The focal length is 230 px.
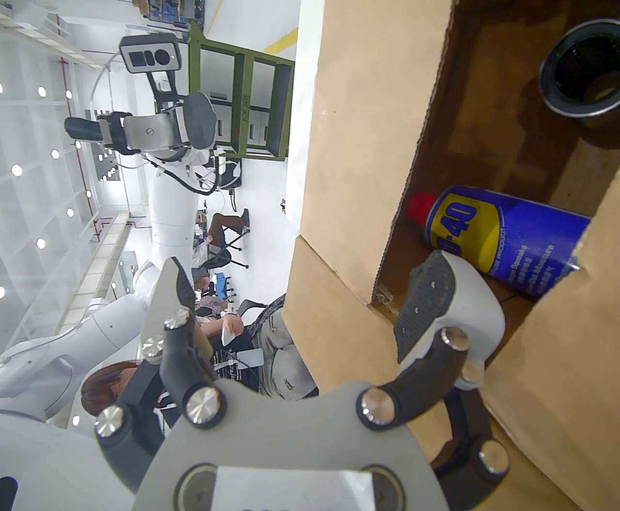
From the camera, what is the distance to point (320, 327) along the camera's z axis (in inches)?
8.18

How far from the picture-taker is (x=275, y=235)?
236.5 cm

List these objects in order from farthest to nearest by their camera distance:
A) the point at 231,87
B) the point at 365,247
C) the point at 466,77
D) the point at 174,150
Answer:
the point at 231,87 > the point at 174,150 > the point at 466,77 > the point at 365,247

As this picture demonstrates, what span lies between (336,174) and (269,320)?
0.941 m

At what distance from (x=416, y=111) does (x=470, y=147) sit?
16.0cm

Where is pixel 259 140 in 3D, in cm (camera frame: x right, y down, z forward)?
(-34.5, -88.3, 191.5)

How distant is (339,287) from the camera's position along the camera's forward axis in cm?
18.0

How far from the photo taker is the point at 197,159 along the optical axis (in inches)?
16.13

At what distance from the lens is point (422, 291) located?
93mm

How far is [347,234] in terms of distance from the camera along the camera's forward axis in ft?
0.553

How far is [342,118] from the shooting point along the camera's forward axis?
0.528ft

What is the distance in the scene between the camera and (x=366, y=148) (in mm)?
144

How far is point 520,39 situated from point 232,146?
1782 millimetres

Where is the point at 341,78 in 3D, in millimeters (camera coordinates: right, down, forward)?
(28, -117, 156)

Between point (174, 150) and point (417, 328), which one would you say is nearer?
point (417, 328)

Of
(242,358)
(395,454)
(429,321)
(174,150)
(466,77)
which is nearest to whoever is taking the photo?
(395,454)

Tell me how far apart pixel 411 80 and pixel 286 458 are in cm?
15.6

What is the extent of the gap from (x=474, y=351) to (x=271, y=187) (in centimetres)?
241.8

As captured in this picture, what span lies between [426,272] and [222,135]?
77.08 inches

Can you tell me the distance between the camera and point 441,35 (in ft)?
0.303

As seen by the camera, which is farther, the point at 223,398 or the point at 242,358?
the point at 242,358

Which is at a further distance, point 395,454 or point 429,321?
point 429,321

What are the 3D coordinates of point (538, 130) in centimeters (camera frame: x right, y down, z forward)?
(19.5, -9.5, 16.9)
